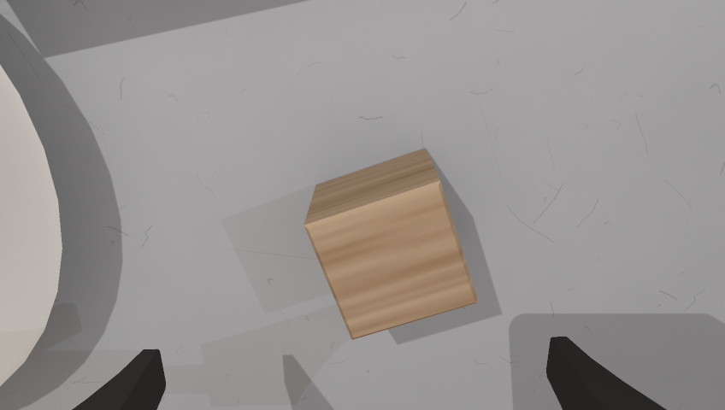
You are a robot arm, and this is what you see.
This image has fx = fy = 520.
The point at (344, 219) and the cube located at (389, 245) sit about 0.015 meters from each other.
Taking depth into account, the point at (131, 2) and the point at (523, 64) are 0.130 meters apart.
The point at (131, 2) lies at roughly 0.169 meters from the camera.
